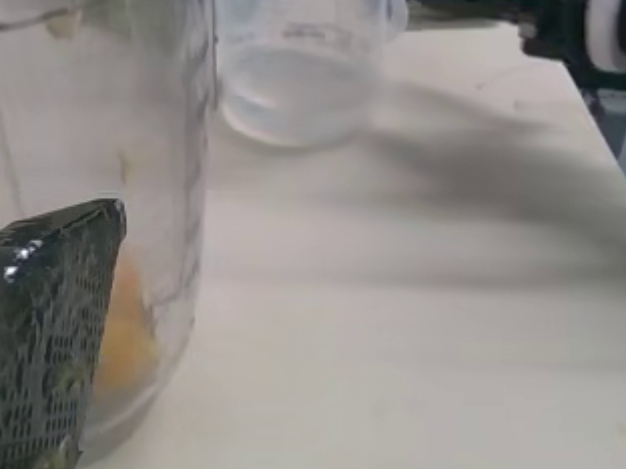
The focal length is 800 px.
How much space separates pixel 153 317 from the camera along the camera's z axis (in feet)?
0.77

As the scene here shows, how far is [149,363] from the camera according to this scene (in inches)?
9.80

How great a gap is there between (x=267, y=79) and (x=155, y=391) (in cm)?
17.2

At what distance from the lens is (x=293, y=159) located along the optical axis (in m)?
0.39

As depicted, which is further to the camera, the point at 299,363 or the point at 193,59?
the point at 299,363

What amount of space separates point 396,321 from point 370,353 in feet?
0.06

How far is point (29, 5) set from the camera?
0.14 metres

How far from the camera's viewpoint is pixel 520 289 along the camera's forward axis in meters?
0.32

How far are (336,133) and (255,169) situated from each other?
0.05m

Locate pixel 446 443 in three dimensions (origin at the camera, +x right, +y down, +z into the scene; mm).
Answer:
(44, 69, 265)

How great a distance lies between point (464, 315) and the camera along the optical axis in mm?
309

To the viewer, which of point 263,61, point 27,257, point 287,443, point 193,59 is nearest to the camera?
point 27,257

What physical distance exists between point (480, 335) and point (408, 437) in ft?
0.18

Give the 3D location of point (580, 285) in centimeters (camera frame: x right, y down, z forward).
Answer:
(10.8, 2.1, 32.0)

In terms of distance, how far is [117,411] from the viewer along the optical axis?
245mm

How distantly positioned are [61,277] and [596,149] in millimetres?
360

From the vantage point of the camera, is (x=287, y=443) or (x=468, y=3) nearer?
(x=287, y=443)

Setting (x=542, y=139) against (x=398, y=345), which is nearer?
(x=398, y=345)

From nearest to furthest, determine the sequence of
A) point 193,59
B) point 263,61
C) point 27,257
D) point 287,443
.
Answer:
point 27,257, point 193,59, point 287,443, point 263,61

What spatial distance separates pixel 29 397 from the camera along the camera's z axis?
71 millimetres

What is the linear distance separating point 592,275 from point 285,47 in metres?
0.17

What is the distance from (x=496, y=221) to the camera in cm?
35.0

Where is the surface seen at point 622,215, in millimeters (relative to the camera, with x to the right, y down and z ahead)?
(139, -9, 353)
